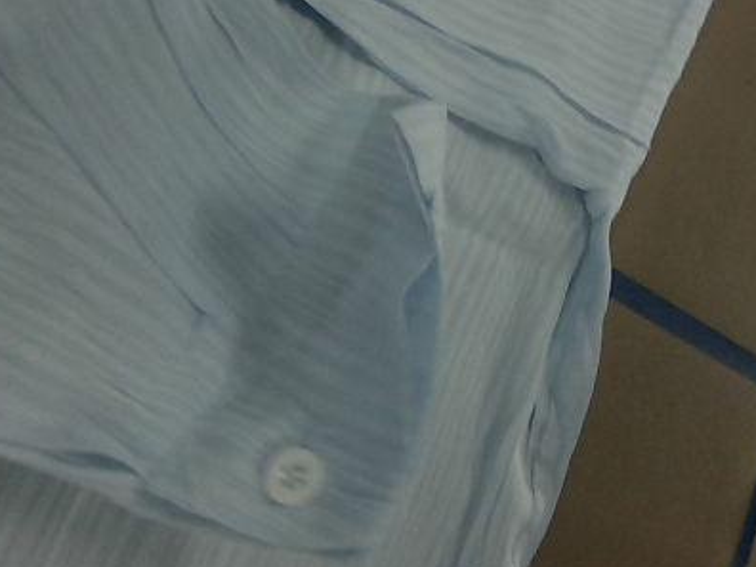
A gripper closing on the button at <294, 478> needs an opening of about 1.7cm.
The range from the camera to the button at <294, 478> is 23.8cm.
